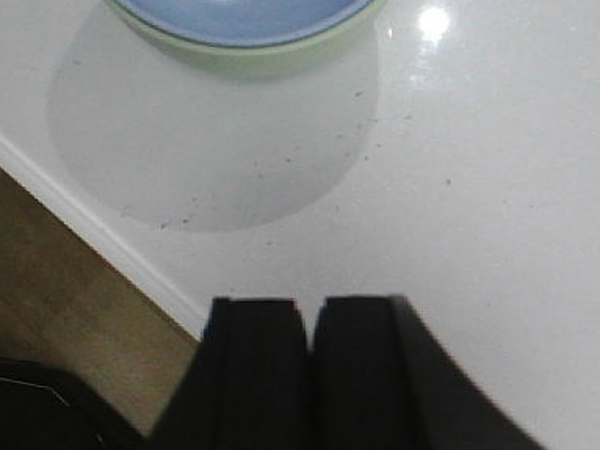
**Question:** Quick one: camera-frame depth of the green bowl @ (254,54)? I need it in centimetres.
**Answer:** 26.6 cm

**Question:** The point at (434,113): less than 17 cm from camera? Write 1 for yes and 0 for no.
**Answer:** 0

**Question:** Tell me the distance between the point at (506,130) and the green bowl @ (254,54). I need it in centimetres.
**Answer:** 11.8 cm

